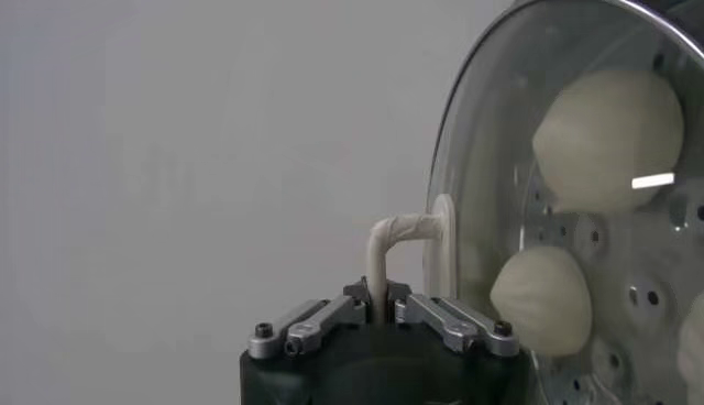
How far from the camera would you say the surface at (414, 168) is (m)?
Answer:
It's about 0.527m away.
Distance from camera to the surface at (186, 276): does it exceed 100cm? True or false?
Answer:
False.
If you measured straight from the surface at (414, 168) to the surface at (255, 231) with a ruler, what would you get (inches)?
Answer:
Somewhere around 9.5in.
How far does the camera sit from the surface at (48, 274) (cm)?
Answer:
Estimated at 47.1cm.
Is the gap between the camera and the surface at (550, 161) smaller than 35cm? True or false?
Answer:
True.
